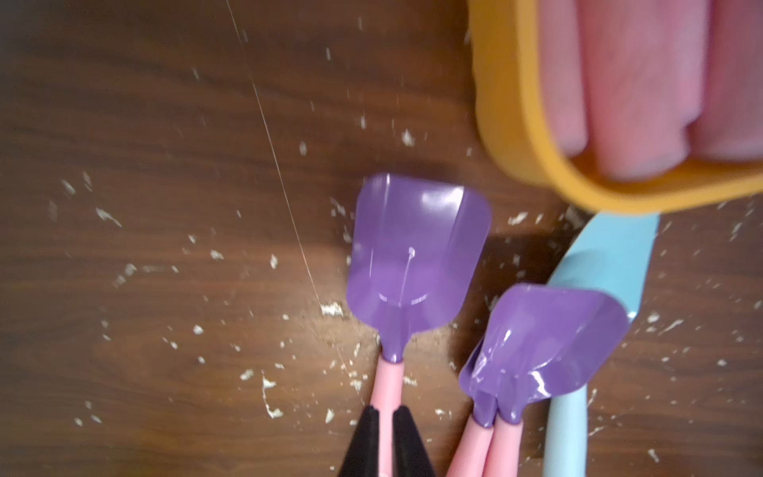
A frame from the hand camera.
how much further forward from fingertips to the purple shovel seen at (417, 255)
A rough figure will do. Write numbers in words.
three inches
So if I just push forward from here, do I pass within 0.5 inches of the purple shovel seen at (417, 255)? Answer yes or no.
no
